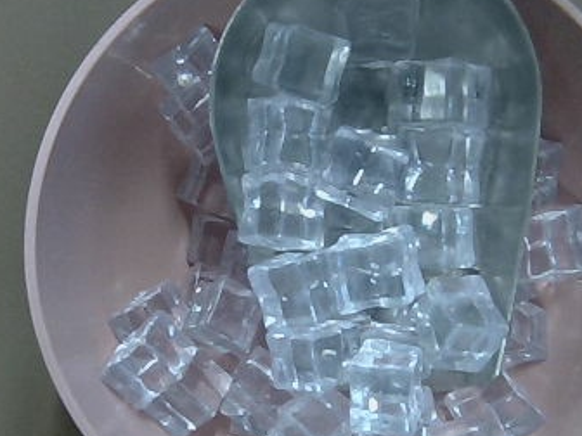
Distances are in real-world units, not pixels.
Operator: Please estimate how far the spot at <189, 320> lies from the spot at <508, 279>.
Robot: Around 111 millimeters.
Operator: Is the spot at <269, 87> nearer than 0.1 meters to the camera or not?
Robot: No
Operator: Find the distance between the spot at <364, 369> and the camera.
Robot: I'd say 252 millimeters.
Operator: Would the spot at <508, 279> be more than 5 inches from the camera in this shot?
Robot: Yes
